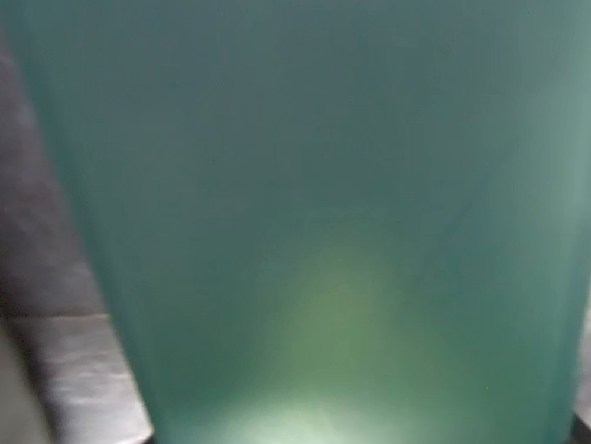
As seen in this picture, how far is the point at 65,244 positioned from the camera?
3.74 inches

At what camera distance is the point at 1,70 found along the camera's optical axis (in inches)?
3.19

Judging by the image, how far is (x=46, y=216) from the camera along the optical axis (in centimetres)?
9.3

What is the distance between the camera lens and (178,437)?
75 mm

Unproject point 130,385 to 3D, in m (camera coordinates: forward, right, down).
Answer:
(0.110, -0.039, 0.038)

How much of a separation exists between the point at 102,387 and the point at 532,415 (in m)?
0.101

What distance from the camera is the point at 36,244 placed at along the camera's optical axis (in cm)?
9.7

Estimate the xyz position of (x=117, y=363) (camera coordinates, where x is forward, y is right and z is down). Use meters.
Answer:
(0.108, -0.041, 0.032)

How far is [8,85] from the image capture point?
0.082 m

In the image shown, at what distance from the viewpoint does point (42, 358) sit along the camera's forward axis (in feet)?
0.367

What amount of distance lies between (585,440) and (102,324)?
0.107 meters

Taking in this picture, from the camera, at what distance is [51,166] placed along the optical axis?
3.44 inches
